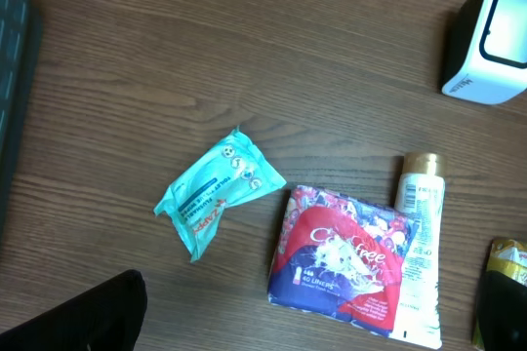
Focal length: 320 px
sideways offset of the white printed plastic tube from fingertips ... Right 0.127 m
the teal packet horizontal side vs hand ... Left
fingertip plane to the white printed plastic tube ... 0.232 m
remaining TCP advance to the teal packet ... 0.225 m
